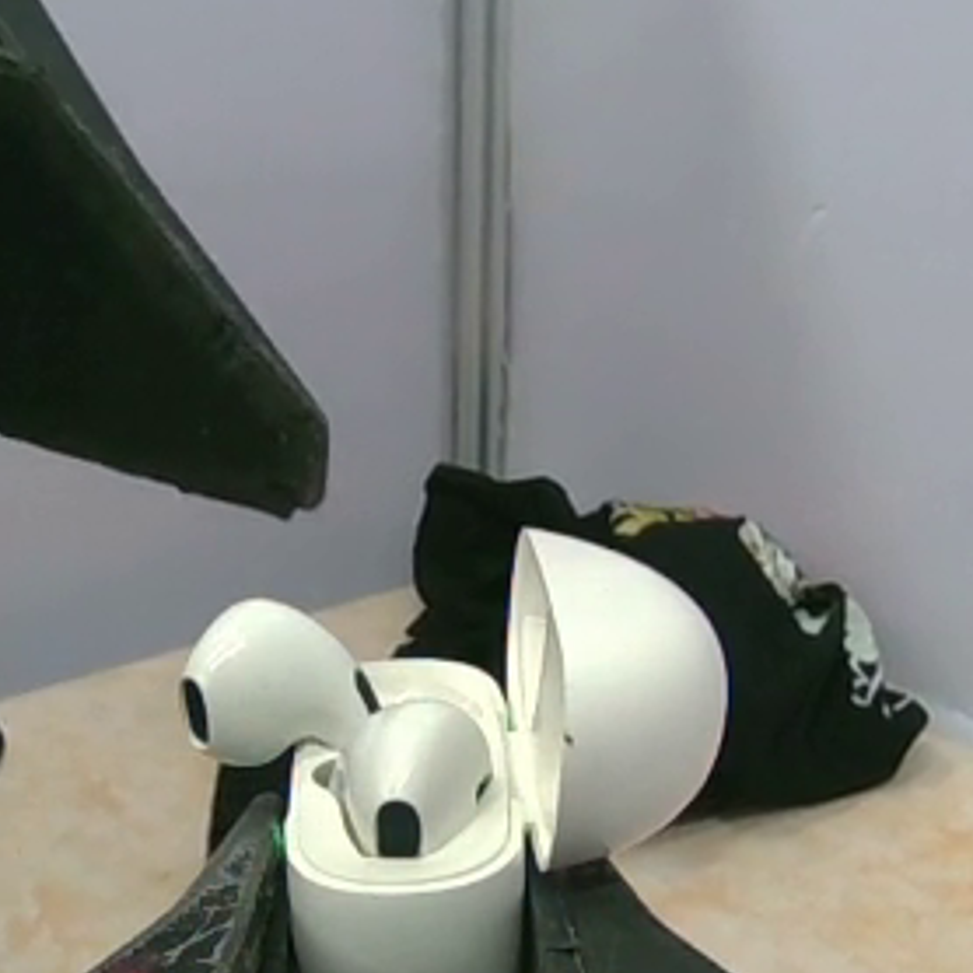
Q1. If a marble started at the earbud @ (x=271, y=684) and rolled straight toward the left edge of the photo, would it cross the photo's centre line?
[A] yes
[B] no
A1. B

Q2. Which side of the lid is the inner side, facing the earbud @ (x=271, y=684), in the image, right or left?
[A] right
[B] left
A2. B

